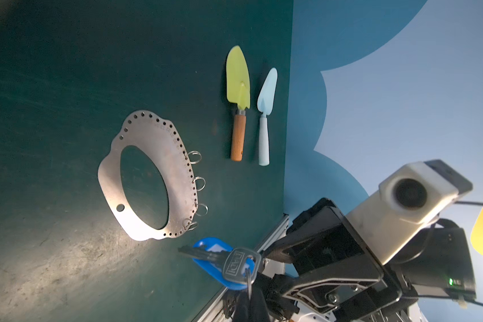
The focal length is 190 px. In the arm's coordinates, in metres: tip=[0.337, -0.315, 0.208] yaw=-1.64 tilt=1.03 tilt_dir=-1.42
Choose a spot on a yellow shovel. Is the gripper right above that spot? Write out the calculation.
Yellow shovel: at (237, 68)
Going straight down, the gripper lands at: (79, 213)
Error right in the image ≈ 0.256 m
Error up in the image ≈ 0.175 m
Image right, in the arm's axes = (cos(yaw), sin(yaw)) = (cos(-1.64), sin(-1.64)) = (-0.069, -0.998)
Image up, in the arm's axes = (-sin(yaw), cos(yaw)) = (0.998, -0.069)
Move = error right × image right + error up × image up = 0.256 × (-0.069, -0.998) + 0.175 × (0.998, -0.069) = (0.157, -0.268) m
Goal = tip + move = (0.337, -0.315) + (0.157, -0.268) = (0.494, -0.583) m
Distance to move = √(0.157² + (-0.268)²) = 0.311 m
Lined up (within 0.02 m)? 0.311 ≥ 0.02, so no
